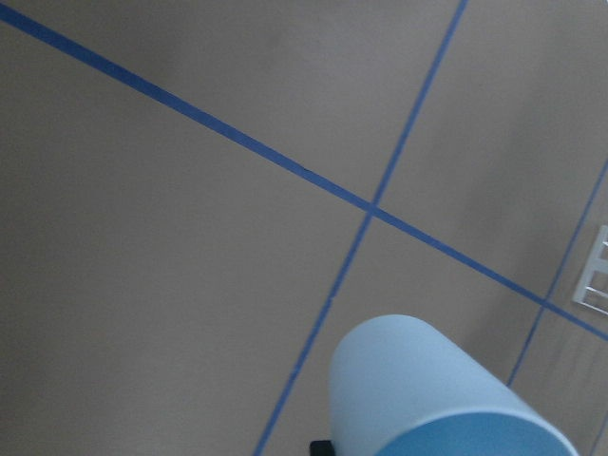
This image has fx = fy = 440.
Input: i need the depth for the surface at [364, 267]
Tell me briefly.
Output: 19.9 inches, roughly.
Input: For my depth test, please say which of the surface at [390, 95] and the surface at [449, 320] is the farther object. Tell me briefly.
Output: Probably the surface at [449, 320].
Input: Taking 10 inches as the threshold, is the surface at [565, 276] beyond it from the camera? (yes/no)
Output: Yes.
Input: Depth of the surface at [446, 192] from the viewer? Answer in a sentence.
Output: It's roughly 21.7 inches from the lens.
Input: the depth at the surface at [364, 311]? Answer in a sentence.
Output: The depth is 20.4 inches.
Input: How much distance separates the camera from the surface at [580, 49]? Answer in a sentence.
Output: Its depth is about 22.4 inches.
